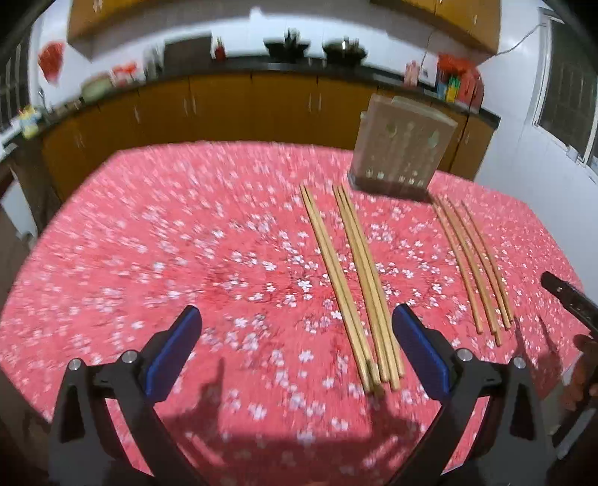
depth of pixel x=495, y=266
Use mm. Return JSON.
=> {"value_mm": 248}
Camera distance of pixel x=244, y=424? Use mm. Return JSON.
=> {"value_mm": 118}
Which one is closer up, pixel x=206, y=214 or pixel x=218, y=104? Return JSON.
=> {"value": "pixel x=206, y=214"}
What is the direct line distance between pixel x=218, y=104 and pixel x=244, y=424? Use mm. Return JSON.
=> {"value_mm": 1478}
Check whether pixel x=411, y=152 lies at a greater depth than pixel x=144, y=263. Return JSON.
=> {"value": true}
